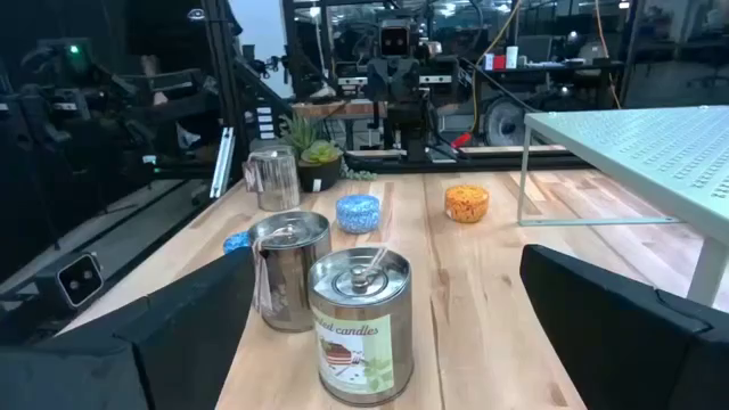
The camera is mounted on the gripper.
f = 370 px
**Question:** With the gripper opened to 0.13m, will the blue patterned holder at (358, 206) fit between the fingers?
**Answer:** yep

